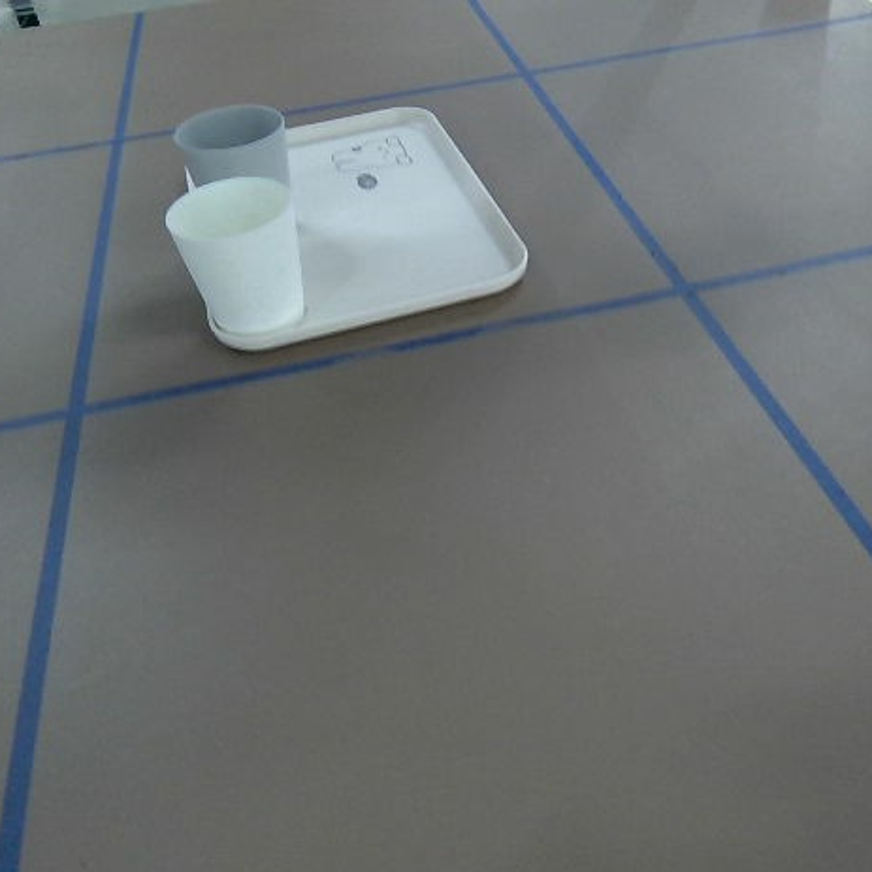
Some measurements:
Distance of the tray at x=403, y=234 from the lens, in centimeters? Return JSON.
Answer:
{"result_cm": 66}
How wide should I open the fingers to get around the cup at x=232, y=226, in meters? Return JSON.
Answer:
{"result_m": 0.07}
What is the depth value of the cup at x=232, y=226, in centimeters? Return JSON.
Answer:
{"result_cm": 56}
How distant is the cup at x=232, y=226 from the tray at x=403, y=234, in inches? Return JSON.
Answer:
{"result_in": 6}
